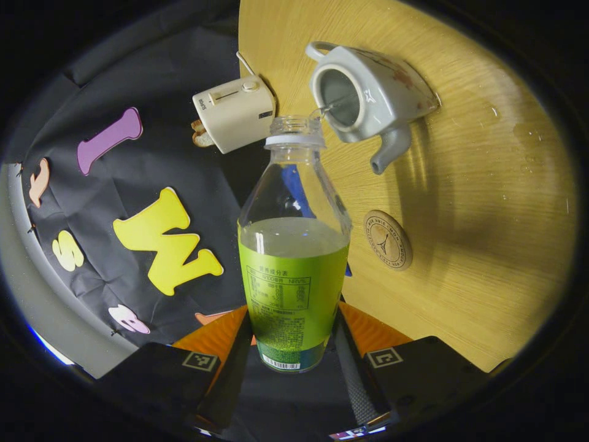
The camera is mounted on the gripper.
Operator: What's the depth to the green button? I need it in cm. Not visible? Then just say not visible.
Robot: not visible
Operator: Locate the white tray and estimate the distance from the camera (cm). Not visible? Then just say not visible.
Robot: not visible
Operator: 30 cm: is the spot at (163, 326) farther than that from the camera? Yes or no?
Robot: yes
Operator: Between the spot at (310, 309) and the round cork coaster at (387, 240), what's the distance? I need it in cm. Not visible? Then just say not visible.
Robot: About 25.6 cm.
